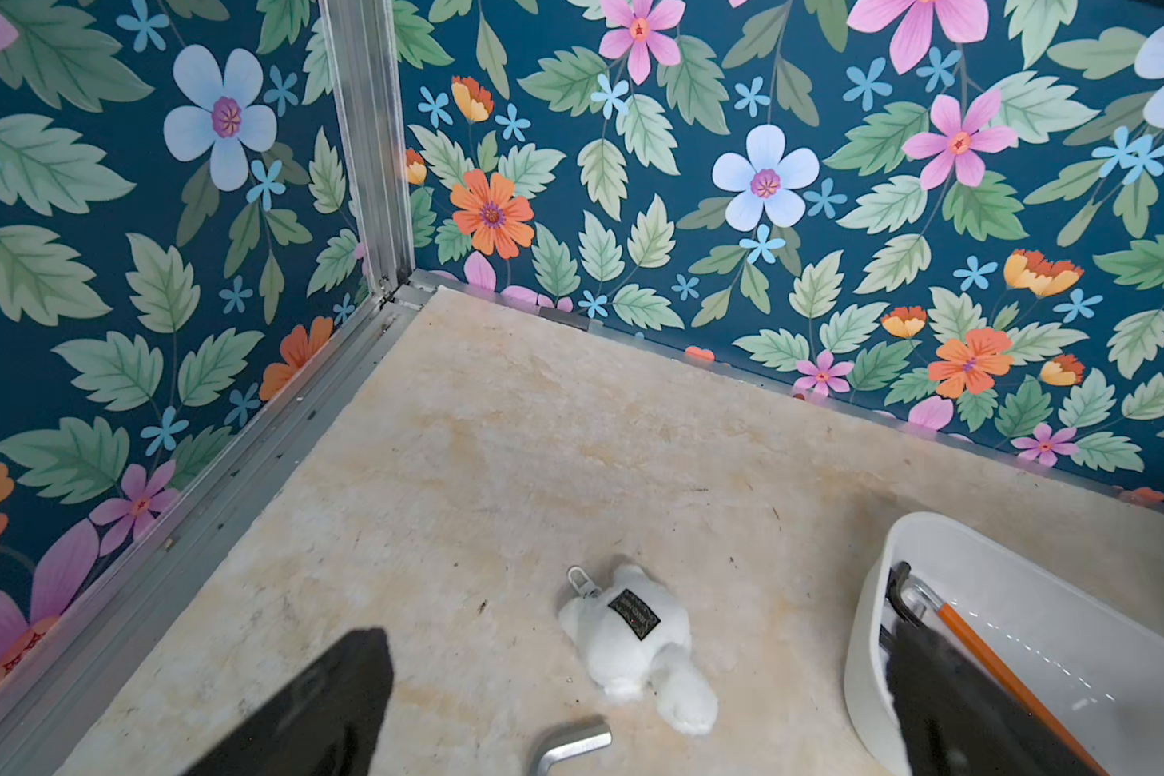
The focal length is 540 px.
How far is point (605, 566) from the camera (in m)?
0.389
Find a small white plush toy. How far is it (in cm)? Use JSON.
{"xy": [629, 622], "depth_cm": 32.3}
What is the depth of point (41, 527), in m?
0.316
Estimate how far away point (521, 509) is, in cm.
40.7
